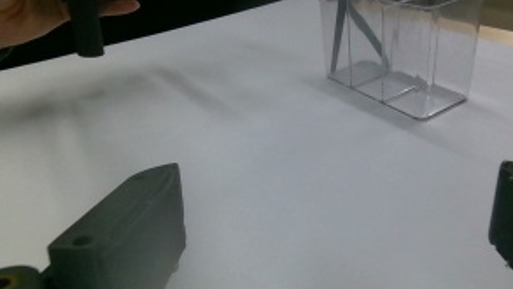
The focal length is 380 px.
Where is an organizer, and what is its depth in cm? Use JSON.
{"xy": [401, 6], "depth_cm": 25.5}
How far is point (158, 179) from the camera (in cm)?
8.6
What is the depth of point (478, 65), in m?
0.359
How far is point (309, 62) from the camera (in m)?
0.416
